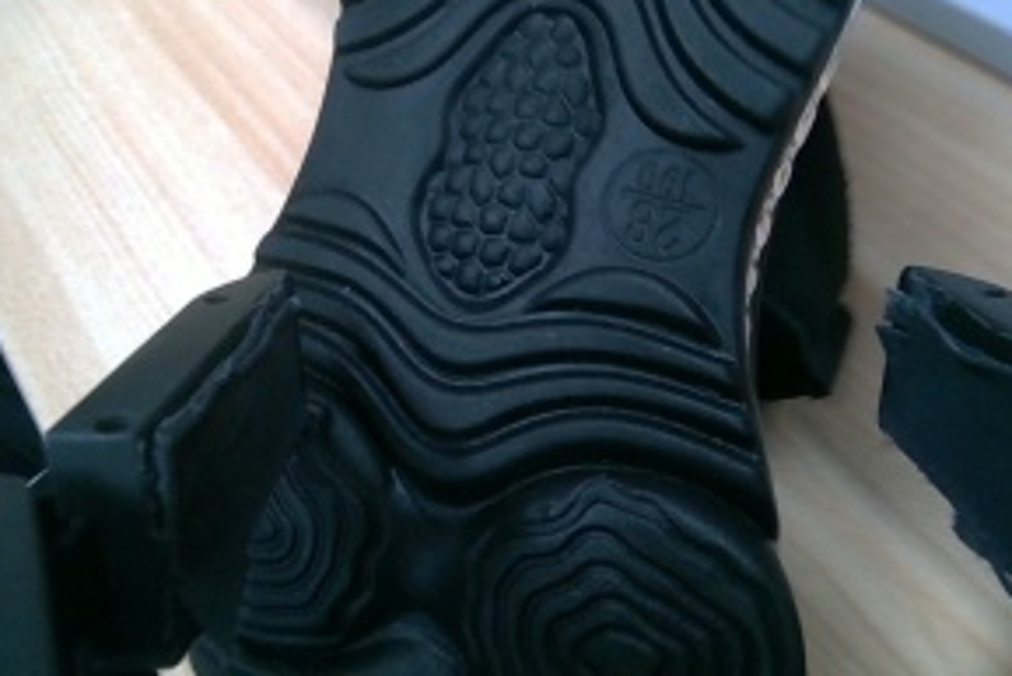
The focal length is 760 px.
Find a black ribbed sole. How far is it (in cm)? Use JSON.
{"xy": [520, 527], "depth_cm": 10.2}
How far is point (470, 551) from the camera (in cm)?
10.5
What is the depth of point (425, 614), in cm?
10.7
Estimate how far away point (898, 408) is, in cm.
9.2
